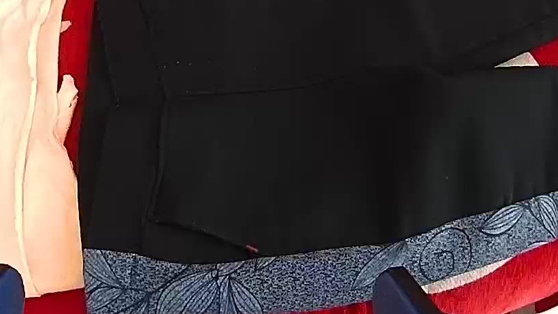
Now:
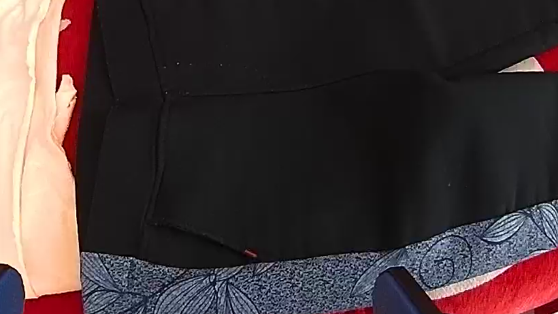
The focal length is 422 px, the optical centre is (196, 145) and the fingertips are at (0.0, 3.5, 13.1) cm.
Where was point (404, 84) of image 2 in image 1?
[399, 77]
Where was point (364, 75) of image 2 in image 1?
[360, 69]
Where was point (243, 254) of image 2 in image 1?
[245, 249]
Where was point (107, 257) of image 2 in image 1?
[109, 254]
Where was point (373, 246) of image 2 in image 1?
[373, 239]
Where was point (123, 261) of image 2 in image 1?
[126, 257]
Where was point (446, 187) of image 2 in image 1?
[444, 180]
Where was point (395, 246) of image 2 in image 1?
[395, 239]
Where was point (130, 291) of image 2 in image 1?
[133, 287]
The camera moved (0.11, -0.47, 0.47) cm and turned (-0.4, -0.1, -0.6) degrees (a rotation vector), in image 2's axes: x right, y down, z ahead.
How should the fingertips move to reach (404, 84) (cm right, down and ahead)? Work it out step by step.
Same point in image 1: (399, 77)
Lens distortion: too large to triangulate
Estimated depth ≈ 30.0 cm
Right of the camera ≈ 16.4 cm
Down from the camera ≈ -4.8 cm
From the fingertips = (right, down, depth) - fingertips = (16.4, -4.8, 30.0) - (0.0, 3.5, 13.1) = (16.4, -8.3, 16.9) cm
Between the fingers? no
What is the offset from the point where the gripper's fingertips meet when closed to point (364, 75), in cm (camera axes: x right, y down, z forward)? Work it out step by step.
Same point in image 1: (360, 69)
Lens distortion: too large to triangulate
Estimated depth ≈ 32.7 cm
Right of the camera ≈ 14.0 cm
Down from the camera ≈ -5.8 cm
From the fingertips = (right, down, depth) - fingertips = (14.0, -5.8, 32.7) - (0.0, 3.5, 13.1) = (14.0, -9.3, 19.6) cm
Between the fingers? no
